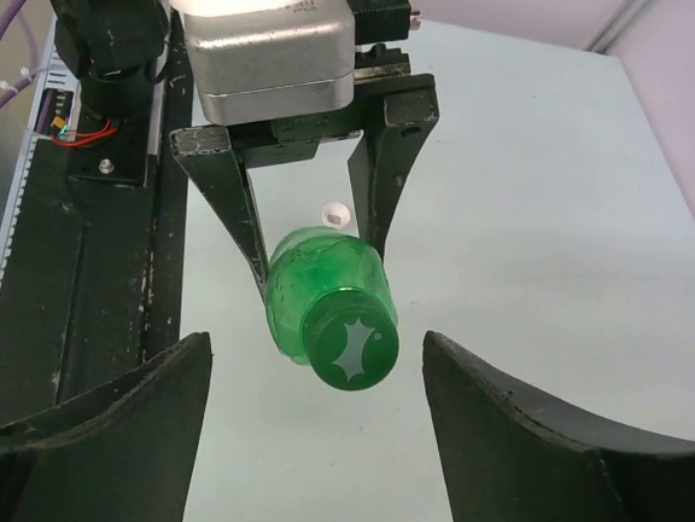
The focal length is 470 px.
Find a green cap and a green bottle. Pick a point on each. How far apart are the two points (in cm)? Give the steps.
Green cap: at (350, 330), depth ≈ 15.1 cm
Green bottle: at (331, 312), depth ≈ 15.2 cm
Offset across the image ≈ 0.8 cm
Depth offset = 15.2 − 15.1 = 0.1 cm
Total distance = √(offset across the image² + depth offset²) = √(0.8² + 0.1²) = 0.8 cm
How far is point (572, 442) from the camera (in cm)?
6.5
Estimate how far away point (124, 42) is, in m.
0.402
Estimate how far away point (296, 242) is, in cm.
23.8
